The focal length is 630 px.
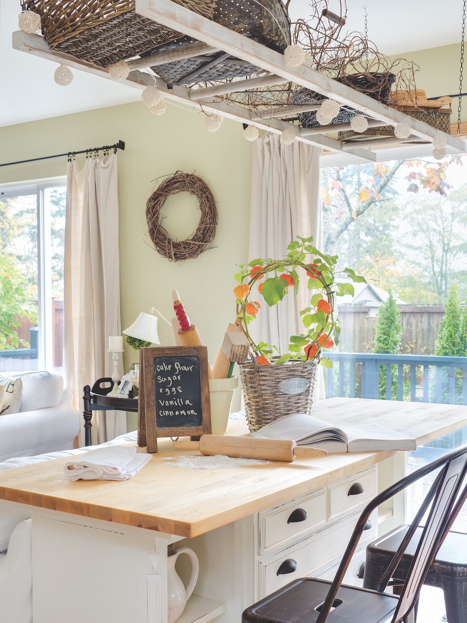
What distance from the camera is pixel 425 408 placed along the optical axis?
2.37 m

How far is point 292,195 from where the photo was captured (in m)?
3.87

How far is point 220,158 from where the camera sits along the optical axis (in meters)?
4.31

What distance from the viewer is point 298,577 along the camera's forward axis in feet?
5.10

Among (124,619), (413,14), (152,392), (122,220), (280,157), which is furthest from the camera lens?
(122,220)

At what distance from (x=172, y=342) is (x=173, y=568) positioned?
10.7ft

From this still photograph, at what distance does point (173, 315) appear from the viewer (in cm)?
461

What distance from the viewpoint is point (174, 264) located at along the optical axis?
4.50m

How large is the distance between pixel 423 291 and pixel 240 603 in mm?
2615

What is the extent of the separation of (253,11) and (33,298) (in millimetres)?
4430

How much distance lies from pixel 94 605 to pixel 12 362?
444 centimetres

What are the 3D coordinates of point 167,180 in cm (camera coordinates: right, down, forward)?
(-48, -95, 450)

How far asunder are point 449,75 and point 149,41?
2.73 metres

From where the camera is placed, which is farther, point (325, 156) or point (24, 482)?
point (325, 156)

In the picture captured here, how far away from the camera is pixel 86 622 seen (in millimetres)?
1288

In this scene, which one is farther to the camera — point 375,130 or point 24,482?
point 375,130

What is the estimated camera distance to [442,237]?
11.8 feet

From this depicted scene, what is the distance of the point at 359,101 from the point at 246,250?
2.58m

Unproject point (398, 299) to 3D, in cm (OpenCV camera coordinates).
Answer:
(99, -7, 375)

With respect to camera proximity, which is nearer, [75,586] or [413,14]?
[75,586]

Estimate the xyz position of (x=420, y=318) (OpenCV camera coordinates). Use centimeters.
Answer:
(110, 4, 367)

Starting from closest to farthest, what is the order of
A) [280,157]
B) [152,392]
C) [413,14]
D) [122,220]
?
[152,392]
[413,14]
[280,157]
[122,220]

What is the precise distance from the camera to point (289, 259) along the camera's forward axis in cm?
191
